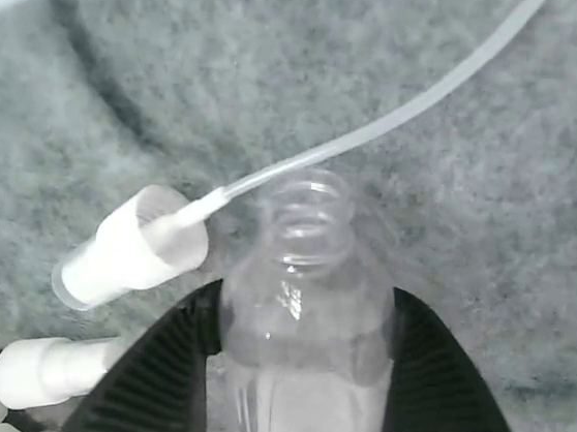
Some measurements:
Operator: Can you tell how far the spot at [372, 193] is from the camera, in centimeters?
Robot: Its depth is about 12 cm.
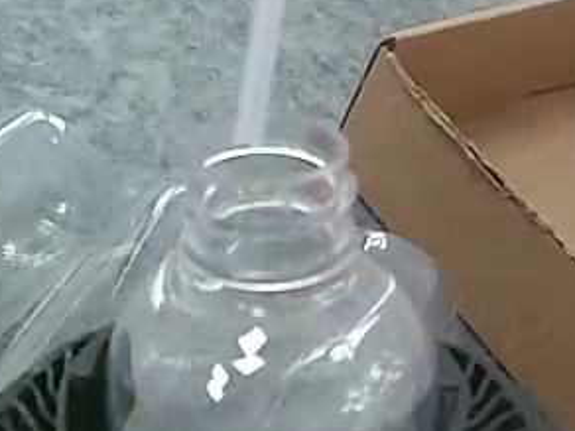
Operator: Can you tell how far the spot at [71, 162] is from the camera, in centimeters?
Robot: Its depth is about 27 cm.
